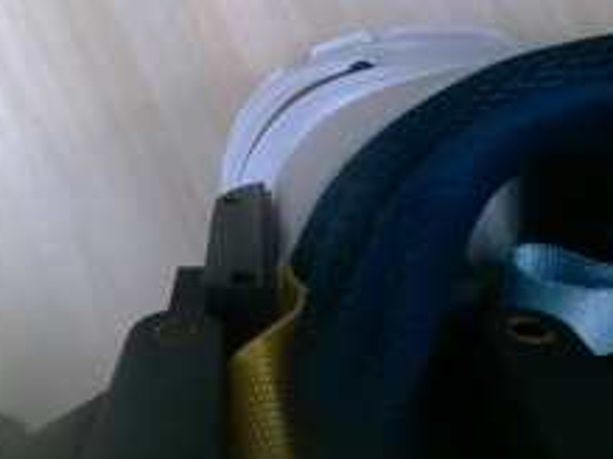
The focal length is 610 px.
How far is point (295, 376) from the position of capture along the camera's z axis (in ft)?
0.25

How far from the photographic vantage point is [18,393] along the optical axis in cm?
19.7

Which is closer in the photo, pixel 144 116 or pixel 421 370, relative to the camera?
pixel 421 370

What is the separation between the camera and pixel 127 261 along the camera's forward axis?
0.611ft

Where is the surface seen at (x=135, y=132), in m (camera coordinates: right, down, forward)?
(-0.051, -0.029, 0.176)

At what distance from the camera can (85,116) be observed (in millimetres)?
175

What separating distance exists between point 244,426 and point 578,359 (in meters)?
0.04

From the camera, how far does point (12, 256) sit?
18.5cm

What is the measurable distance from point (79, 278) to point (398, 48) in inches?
4.65

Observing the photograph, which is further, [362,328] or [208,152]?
[208,152]

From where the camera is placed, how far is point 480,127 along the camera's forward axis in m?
0.08

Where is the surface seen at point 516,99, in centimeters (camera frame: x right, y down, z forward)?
(2.9, -1.8, 8.5)

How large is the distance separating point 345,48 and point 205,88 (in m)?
0.04

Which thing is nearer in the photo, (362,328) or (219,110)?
(362,328)

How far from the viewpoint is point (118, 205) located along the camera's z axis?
18.1cm

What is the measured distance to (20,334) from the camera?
19.2 centimetres

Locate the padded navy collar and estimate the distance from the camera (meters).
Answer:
(396, 211), 0.079 meters

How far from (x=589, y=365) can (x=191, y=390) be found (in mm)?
44
